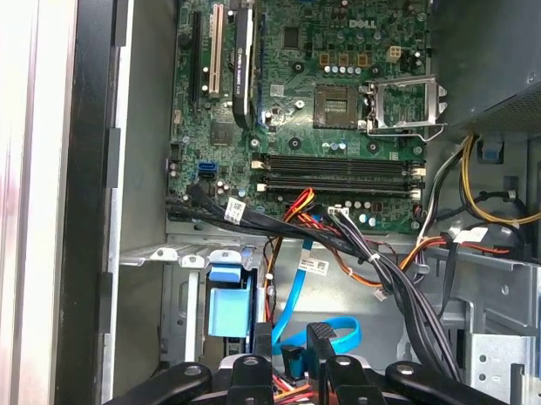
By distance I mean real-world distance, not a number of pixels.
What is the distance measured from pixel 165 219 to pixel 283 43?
208 mm

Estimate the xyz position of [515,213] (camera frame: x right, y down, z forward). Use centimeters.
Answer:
(24.0, 1.1, 33.7)

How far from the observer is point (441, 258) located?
28.2 centimetres

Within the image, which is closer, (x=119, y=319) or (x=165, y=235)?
(x=119, y=319)

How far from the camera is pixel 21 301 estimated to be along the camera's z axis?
1.146ft

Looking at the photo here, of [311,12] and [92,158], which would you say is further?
[311,12]

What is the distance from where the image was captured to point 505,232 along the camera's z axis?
1.105ft

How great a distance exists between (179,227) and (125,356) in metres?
0.129

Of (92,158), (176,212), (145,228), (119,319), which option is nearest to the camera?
(92,158)

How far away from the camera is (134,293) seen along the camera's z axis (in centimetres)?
26.9

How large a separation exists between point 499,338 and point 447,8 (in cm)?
28.6

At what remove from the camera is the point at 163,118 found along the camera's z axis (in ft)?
1.028

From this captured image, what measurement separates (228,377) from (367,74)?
1.014 feet

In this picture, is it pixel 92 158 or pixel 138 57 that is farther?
pixel 138 57

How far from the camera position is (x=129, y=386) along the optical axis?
0.250m

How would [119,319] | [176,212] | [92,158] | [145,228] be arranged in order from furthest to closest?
[176,212] → [145,228] → [119,319] → [92,158]

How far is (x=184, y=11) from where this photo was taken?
1.117 feet

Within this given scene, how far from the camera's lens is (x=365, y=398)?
0.088 m

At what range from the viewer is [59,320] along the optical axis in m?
0.175

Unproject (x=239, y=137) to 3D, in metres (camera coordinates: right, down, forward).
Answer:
(-0.030, -0.063, 0.335)

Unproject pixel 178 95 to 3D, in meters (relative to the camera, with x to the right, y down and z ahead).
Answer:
(-0.090, -0.104, 0.337)

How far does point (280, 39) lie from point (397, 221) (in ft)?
0.693

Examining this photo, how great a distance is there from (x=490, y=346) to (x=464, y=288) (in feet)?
0.242
